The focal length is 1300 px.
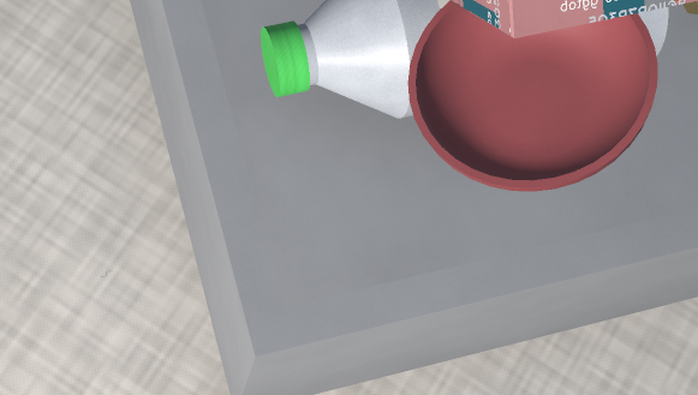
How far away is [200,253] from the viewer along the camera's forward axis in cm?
52.8

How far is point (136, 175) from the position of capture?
0.560 m

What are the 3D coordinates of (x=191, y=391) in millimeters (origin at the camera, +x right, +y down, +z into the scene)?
(-65, 80, 535)

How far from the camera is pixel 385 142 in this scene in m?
0.578

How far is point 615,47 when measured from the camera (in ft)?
1.678

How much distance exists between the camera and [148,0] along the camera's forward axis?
50.3cm

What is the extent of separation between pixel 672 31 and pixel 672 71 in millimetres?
20

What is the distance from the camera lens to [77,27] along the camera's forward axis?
1.898ft

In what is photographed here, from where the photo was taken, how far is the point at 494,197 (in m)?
0.577

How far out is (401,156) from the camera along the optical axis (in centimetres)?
57.7

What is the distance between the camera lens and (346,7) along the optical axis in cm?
53.3

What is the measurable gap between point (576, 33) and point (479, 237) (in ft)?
0.333

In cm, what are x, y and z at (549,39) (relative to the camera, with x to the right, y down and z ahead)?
(8.0, -6.3, 52.5)

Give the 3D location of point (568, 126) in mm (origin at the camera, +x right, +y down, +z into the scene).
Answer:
(85, -28, 510)
